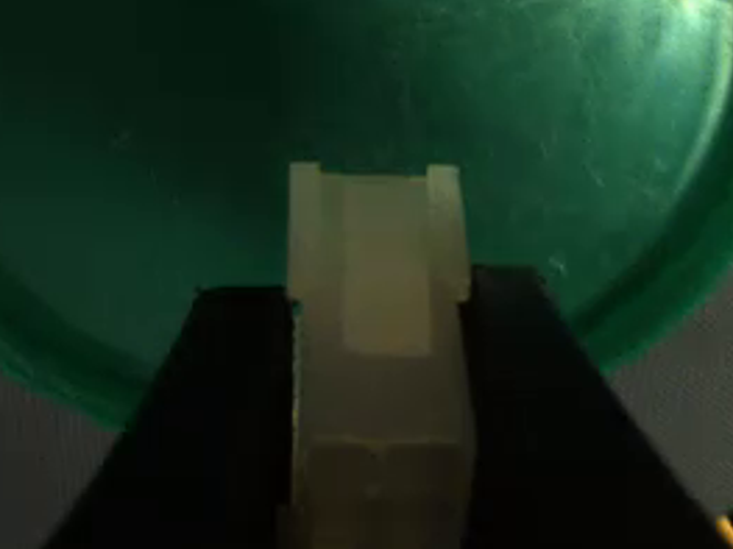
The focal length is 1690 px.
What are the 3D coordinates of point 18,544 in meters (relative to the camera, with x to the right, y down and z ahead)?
(-0.043, 0.033, 0.211)

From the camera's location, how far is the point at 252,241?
0.596ft

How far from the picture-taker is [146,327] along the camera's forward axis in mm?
187

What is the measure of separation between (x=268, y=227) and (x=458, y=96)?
25 mm

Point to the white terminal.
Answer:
(372, 394)

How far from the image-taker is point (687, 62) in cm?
17.6

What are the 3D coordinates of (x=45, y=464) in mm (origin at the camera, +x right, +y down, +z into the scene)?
(-38, 23, 205)

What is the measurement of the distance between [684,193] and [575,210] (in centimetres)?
1.2

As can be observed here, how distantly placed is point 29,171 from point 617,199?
63 mm

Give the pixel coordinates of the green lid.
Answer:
(26, 32)

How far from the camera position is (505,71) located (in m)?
0.173

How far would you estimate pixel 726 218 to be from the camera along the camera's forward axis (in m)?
0.185

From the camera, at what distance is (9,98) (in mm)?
173

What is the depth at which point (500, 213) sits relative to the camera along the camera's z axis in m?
0.181

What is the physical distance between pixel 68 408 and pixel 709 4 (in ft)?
0.288

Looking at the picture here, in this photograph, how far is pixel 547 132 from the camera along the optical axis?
178mm
